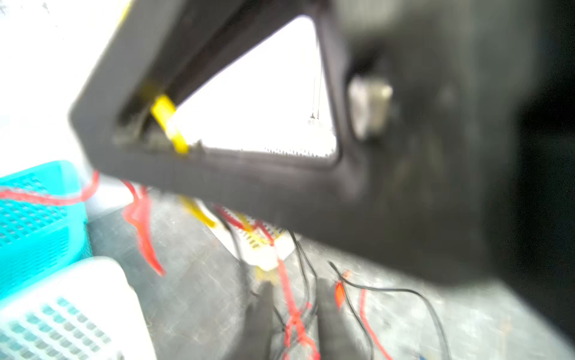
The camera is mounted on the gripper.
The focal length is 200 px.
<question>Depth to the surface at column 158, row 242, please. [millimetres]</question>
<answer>I'd say 349 mm.</answer>
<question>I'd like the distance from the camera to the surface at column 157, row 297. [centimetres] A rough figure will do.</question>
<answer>Approximately 28 cm.</answer>
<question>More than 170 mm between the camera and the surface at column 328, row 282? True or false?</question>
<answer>true</answer>
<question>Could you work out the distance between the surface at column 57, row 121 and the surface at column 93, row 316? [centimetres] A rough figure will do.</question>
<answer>Around 31 cm.</answer>
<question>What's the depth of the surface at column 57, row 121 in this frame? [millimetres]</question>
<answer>Somewhere near 337 mm.</answer>
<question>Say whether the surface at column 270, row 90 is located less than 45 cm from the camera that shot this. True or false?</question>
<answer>false</answer>
